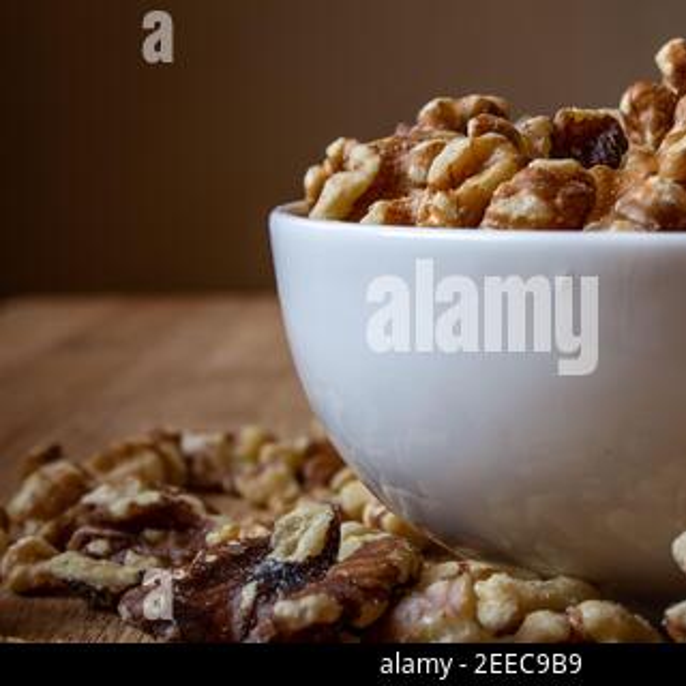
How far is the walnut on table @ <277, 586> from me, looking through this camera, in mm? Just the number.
304

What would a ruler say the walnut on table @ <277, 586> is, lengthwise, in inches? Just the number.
1.5

